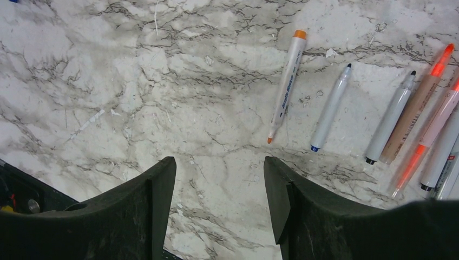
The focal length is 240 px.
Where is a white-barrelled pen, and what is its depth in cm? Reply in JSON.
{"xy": [327, 116], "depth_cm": 22.5}
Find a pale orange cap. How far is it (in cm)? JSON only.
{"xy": [300, 33], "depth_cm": 21.1}
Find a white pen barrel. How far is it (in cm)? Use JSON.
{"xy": [426, 181], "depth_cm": 20.3}
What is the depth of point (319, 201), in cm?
7.7
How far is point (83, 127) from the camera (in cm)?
34.7
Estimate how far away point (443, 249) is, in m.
0.031
